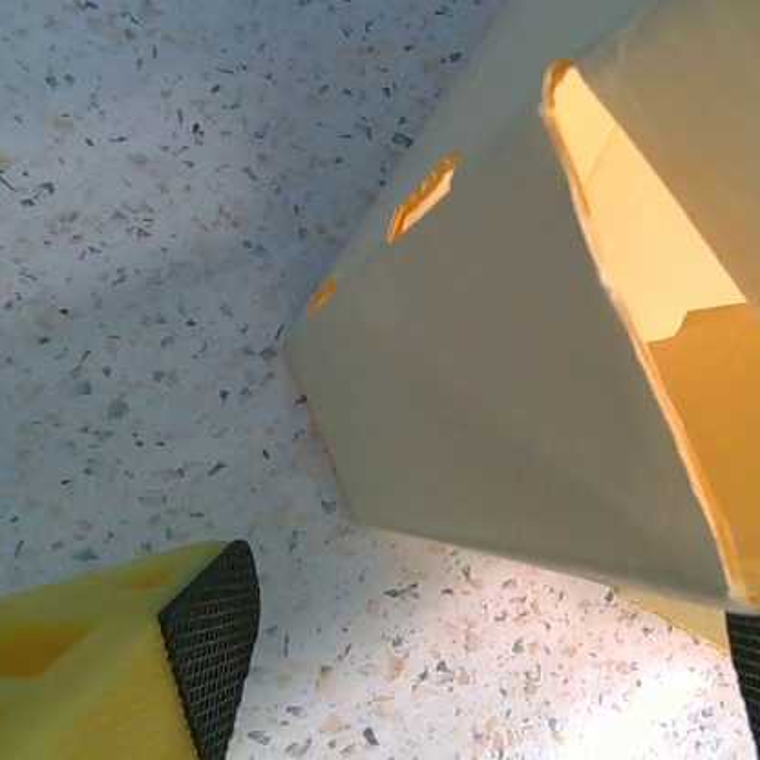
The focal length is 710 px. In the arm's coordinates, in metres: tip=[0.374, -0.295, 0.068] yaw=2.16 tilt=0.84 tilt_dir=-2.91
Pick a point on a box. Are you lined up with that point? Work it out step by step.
Box: at (501, 413)
Spot straight below the gripper: (393, 568)
Error right in the picture ≈ -0.006 m, ignoring height (the point only appears right of the landing spot because of the viewpoint)
Error up in the picture ≈ 0.018 m
Picture right, in the arm's axes = (cos(yaw), sin(yaw)) = (cos(2.16), sin(2.16)) = (-0.556, 0.831)
Picture up, in the arm's axes = (-sin(yaw), cos(yaw)) = (-0.831, -0.556)
Move = error right · picture right + error up · picture up = -0.006 · (-0.556, 0.831) + 0.018 · (-0.831, -0.556) = (-0.012, -0.015) m
Target = tip + move = (0.374, -0.295) + (-0.012, -0.015) = (0.362, -0.310) m
Distance to move = √((-0.012)² + (-0.015)²) = 0.019 m
Lined up (within 0.02 m)? 0.019 < 0.02, so yes
